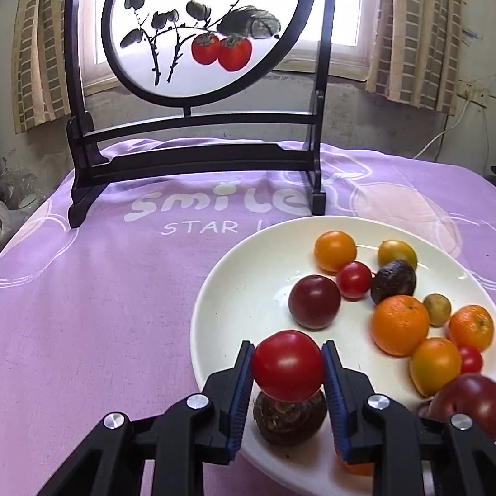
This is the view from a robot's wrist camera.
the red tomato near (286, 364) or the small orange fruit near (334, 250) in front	The red tomato
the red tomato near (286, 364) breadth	3 centimetres
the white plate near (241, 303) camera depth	22 centimetres
